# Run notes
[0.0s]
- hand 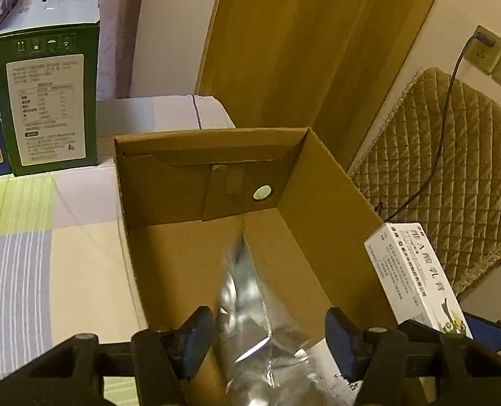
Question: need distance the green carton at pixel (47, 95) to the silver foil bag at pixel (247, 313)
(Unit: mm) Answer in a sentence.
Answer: Taking depth into account, the green carton at pixel (47, 95) and the silver foil bag at pixel (247, 313) are 333 mm apart.

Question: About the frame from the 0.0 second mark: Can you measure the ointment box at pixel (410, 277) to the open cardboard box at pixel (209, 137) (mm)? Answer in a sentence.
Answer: A string stretched from the ointment box at pixel (410, 277) to the open cardboard box at pixel (209, 137) would measure 222 mm.

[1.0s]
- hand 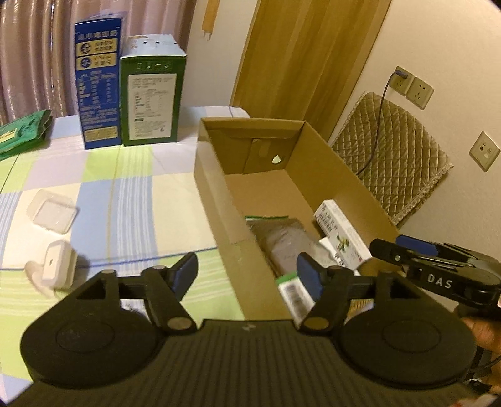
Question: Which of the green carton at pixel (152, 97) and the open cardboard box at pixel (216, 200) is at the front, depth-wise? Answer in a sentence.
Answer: Measured from the camera, the closer of the green carton at pixel (152, 97) and the open cardboard box at pixel (216, 200) is the open cardboard box.

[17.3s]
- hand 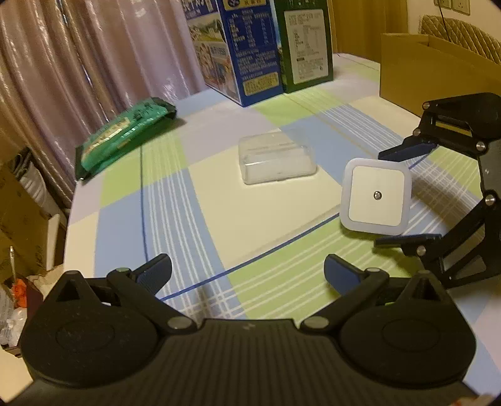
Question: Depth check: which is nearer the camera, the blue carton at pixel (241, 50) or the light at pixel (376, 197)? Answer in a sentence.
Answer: Of the blue carton at pixel (241, 50) and the light at pixel (376, 197), the one in front from the camera's view is the light.

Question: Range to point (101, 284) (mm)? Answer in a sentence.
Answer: The z-distance from the camera to point (101, 284) is 80 mm.

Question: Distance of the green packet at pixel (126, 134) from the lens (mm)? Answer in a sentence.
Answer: The range from the camera to the green packet at pixel (126, 134) is 356 mm.

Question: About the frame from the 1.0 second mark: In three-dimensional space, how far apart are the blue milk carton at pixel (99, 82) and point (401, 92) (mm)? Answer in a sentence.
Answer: Going straight from the blue milk carton at pixel (99, 82) to point (401, 92) covers 872 mm.

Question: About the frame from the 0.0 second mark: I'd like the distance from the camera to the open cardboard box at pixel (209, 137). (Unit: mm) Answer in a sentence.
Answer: The scene depth at the open cardboard box at pixel (209, 137) is 330 mm.

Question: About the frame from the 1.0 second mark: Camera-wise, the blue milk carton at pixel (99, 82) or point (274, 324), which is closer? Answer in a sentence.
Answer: In the depth comparison of the blue milk carton at pixel (99, 82) and point (274, 324), the closer one is point (274, 324).

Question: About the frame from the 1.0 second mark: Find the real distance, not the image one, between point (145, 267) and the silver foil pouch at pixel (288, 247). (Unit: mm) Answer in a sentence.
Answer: Point (145, 267) and the silver foil pouch at pixel (288, 247) sit about 204 mm from each other.

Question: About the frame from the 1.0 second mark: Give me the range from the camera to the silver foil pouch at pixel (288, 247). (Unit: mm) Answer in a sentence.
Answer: The camera is separated from the silver foil pouch at pixel (288, 247) by 317 mm.

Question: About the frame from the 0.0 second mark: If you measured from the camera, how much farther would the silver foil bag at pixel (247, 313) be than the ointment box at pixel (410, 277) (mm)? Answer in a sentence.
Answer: Relative to the camera, the silver foil bag at pixel (247, 313) is deeper than the ointment box at pixel (410, 277) by 149 mm.

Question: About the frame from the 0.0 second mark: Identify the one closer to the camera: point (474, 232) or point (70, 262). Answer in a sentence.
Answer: Looking at point (474, 232) and point (70, 262), the camera sits closer to point (70, 262).

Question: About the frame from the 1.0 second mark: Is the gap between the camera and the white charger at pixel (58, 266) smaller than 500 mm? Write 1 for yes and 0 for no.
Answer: 1

